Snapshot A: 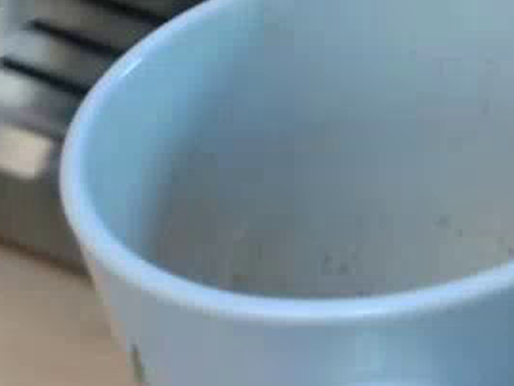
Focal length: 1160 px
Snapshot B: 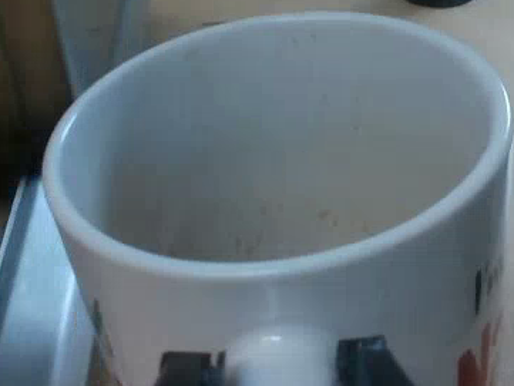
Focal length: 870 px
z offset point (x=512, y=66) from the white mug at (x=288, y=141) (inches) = 10.4
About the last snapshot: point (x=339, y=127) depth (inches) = 7.4
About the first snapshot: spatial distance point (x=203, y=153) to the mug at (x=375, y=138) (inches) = 1.1
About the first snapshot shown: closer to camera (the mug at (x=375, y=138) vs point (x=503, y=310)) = point (x=503, y=310)
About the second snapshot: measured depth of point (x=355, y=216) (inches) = 7.7
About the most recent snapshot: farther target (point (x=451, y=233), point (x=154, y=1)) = point (x=154, y=1)
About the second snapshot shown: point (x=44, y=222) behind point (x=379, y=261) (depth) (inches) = 7.0
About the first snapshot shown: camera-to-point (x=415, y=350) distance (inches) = 5.0
